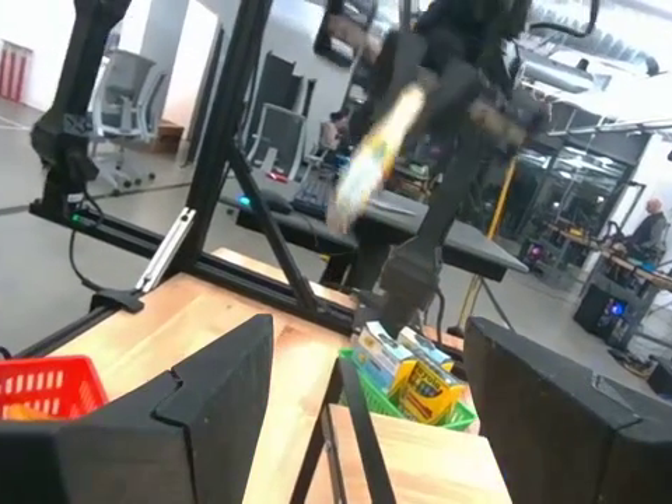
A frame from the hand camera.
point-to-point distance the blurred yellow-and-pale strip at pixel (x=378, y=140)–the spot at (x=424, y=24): 0.12 meters
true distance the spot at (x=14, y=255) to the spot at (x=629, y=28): 5.06 meters
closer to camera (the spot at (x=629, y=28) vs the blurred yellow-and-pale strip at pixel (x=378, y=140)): The blurred yellow-and-pale strip at pixel (x=378, y=140)
